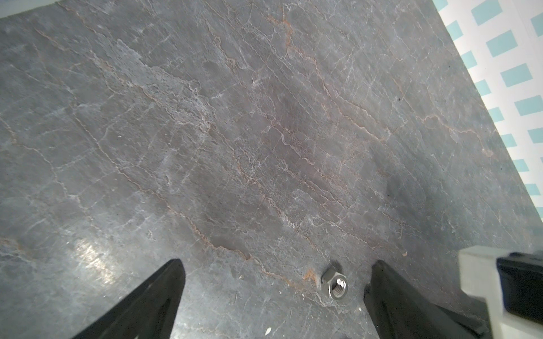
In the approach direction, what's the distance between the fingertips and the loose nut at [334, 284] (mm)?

59mm

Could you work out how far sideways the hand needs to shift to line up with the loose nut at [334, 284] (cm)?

right 6.3cm

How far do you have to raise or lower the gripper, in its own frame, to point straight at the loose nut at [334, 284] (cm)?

down 10.3cm

